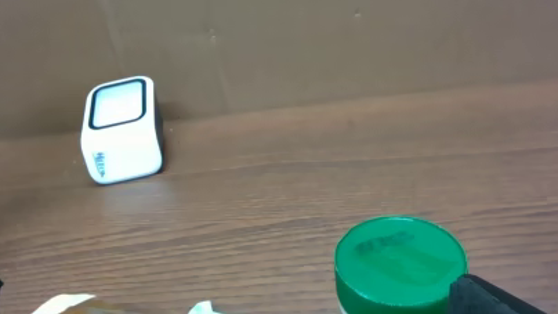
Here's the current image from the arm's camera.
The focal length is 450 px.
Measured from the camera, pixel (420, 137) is 50.3 centimeters away.
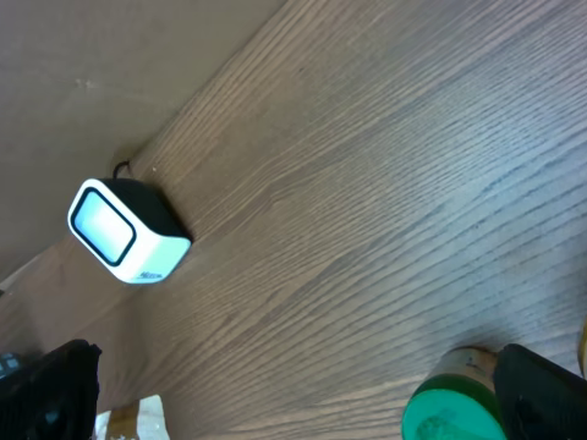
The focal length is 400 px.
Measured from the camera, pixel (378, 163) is 34.7 centimeters away.
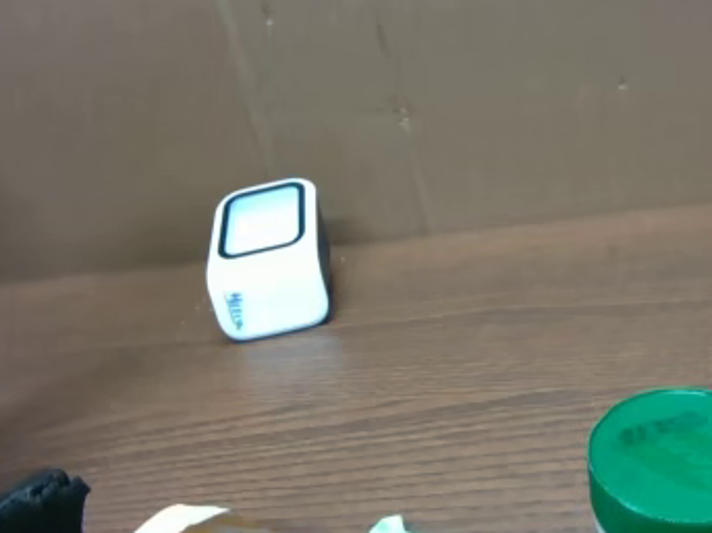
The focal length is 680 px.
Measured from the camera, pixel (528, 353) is 43.2 centimeters away.
